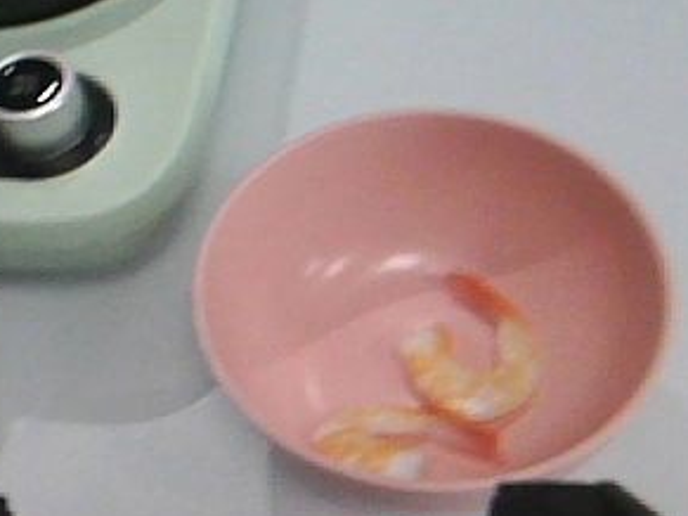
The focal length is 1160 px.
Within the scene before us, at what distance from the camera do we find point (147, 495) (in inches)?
14.24

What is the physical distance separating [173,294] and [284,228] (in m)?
0.062

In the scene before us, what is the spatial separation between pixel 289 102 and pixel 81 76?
0.097 meters

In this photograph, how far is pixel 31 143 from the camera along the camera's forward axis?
1.193 ft

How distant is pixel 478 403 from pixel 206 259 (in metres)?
0.094

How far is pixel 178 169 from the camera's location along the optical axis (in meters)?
0.372

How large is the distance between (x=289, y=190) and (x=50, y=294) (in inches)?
4.11

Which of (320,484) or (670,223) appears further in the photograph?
(670,223)

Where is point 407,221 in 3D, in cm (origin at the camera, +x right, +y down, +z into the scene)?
(2.1, -1.2, 38.4)

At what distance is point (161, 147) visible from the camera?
370 mm

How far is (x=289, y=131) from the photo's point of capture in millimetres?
451

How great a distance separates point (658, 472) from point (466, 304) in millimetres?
76

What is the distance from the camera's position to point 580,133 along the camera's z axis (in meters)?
0.441

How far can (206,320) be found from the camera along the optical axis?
1.066ft

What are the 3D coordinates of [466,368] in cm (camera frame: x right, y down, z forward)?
(3.8, 3.4, 36.8)

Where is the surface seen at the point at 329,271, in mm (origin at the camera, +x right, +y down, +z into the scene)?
(-5, 4, 380)

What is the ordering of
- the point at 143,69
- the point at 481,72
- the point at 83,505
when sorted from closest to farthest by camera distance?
1. the point at 83,505
2. the point at 143,69
3. the point at 481,72

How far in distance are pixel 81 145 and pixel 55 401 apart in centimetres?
8.7

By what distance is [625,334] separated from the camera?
0.338 metres

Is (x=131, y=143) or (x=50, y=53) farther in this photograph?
(x=50, y=53)

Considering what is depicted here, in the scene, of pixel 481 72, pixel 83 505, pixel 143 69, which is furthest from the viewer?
pixel 481 72

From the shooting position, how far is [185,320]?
0.401 metres
